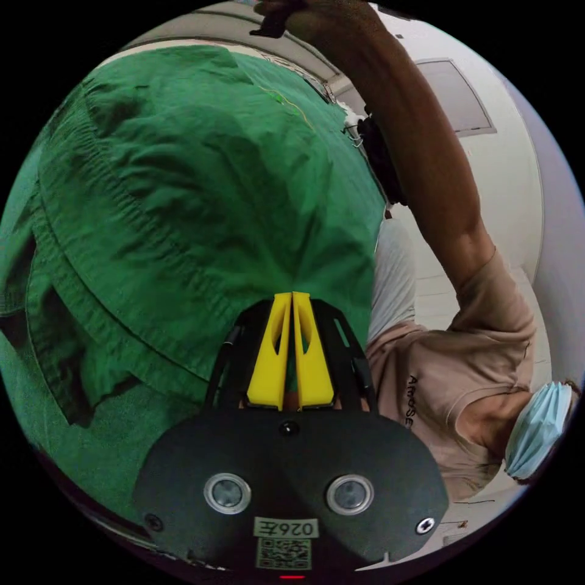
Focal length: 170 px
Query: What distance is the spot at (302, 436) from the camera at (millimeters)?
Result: about 44 millimeters
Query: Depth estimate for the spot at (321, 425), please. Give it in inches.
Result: about 2 inches
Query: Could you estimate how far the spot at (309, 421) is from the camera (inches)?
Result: about 2 inches
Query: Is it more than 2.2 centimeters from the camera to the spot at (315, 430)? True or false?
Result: true
